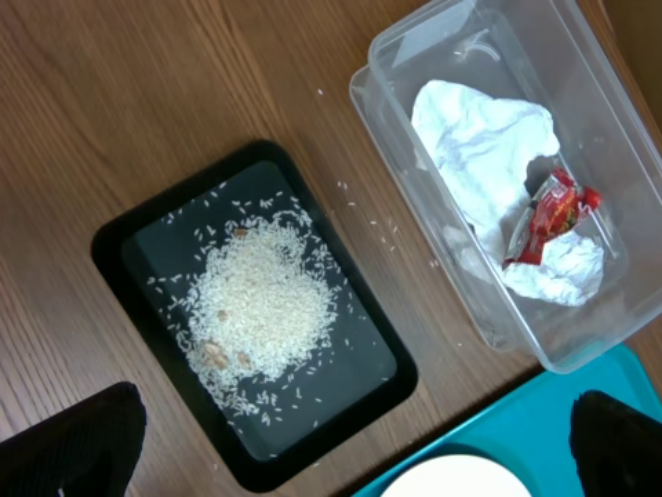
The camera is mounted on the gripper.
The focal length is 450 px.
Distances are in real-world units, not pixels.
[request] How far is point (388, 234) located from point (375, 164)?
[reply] 7.0 cm
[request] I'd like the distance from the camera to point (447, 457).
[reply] Estimated at 43.8 cm.
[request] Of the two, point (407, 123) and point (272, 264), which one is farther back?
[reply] Point (272, 264) is further.
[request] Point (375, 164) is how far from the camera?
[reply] Around 44.7 cm.
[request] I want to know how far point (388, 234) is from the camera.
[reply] 44.7 cm.
